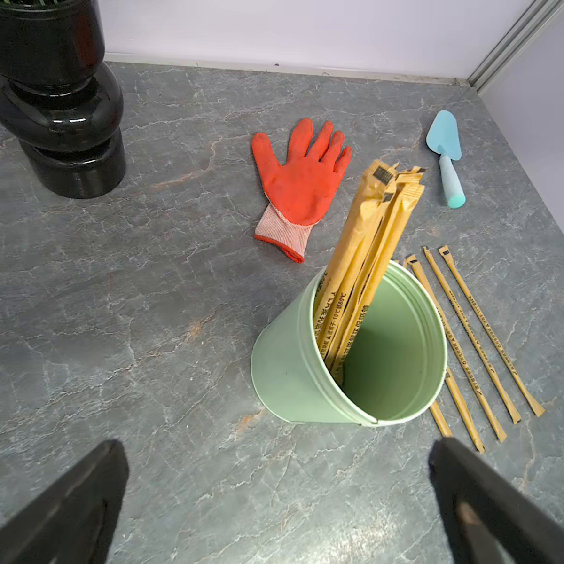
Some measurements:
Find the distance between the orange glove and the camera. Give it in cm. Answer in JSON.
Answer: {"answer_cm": 42.6}
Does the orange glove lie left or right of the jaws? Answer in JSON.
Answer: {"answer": "right"}
